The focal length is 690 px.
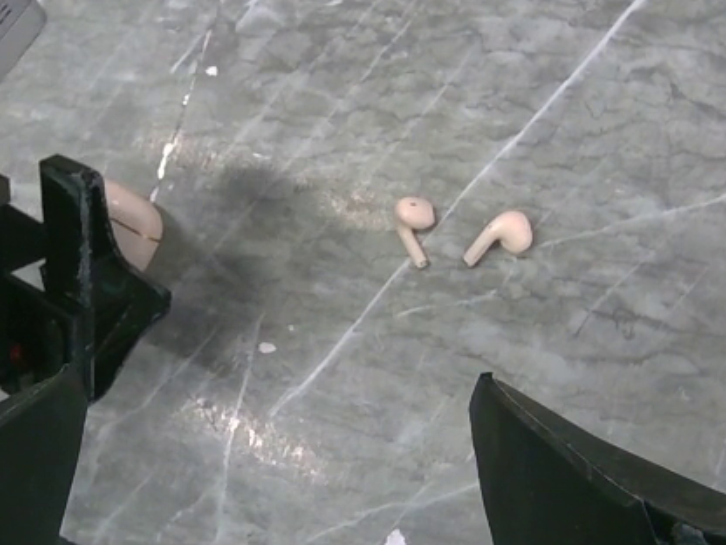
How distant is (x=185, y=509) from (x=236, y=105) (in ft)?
0.67

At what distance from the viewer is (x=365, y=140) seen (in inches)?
12.94

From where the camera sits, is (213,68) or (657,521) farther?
(213,68)

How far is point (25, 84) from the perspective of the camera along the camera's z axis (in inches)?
14.53

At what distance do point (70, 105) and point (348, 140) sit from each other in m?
0.16

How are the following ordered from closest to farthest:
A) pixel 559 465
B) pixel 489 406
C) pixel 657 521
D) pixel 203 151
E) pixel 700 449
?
pixel 657 521
pixel 559 465
pixel 489 406
pixel 700 449
pixel 203 151

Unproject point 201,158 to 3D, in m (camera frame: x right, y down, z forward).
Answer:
(-0.082, -0.058, 0.344)

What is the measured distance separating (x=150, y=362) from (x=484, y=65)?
0.703 ft

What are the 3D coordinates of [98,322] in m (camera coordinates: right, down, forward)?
(-0.106, 0.020, 0.267)

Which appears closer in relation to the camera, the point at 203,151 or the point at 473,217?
the point at 473,217

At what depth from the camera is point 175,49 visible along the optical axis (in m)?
0.35

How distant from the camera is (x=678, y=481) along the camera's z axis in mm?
93

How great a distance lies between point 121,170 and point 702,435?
29.8 cm

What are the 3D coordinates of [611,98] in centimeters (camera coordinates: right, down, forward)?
(10.6, -7.4, 30.9)

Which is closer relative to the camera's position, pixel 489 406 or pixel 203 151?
pixel 489 406

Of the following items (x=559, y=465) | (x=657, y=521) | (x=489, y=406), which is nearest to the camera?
(x=657, y=521)

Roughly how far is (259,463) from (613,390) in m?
0.16

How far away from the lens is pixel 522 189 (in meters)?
0.31

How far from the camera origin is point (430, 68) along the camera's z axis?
1.069 feet

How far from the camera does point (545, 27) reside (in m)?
0.32

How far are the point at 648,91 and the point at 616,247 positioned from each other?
6.7 cm

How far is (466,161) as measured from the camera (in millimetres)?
319

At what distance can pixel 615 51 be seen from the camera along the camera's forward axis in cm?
31.1
